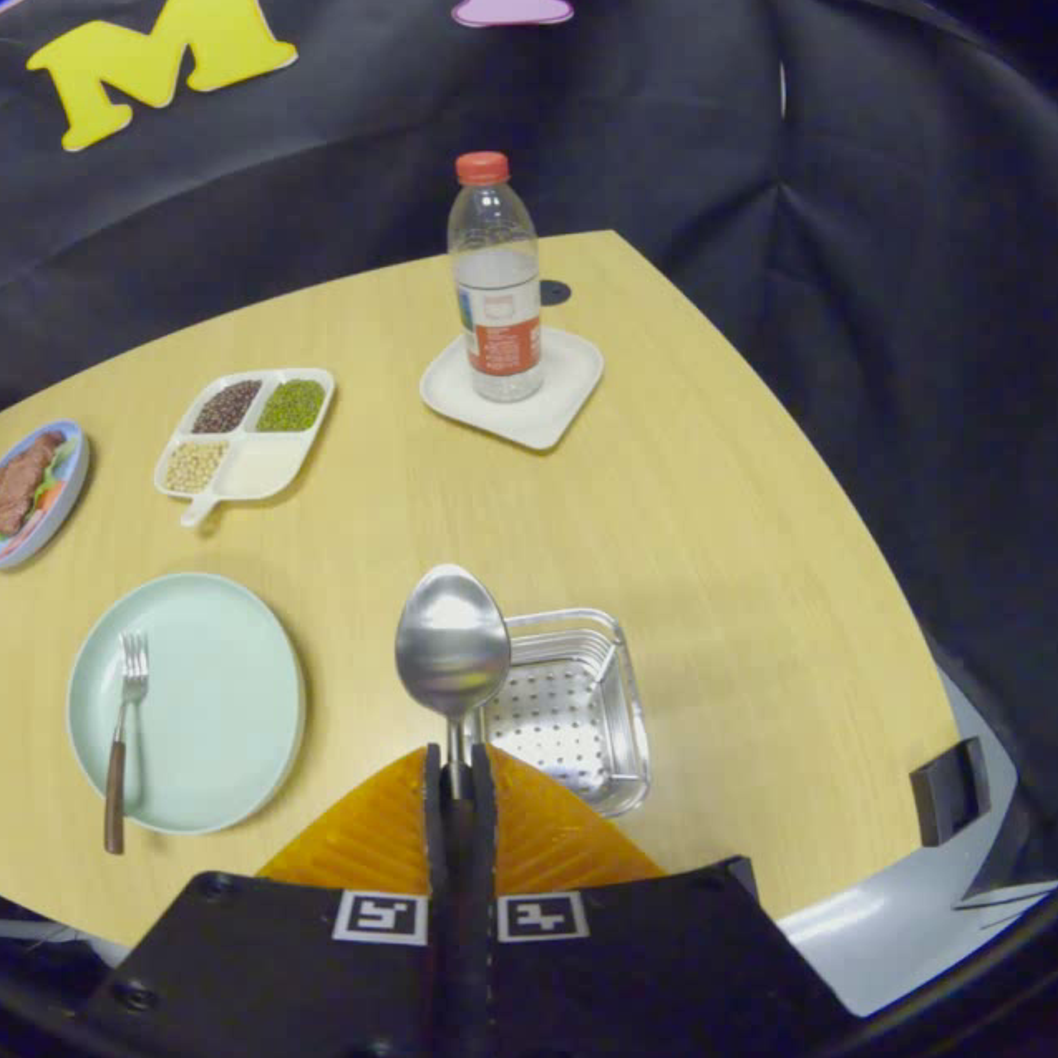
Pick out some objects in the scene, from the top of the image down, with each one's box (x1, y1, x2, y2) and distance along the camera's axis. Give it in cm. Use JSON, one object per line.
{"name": "plastic bottle", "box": [448, 151, 544, 401], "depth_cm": 29.8}
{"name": "white divided dish", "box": [420, 327, 604, 451], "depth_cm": 44.9}
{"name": "white divided dish", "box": [153, 368, 335, 527], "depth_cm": 42.4}
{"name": "light green plate", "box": [68, 572, 303, 834], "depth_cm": 29.7}
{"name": "metal perforated tray", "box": [471, 609, 650, 816], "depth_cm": 28.3}
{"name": "fork with brown handle", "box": [104, 632, 149, 854], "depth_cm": 32.3}

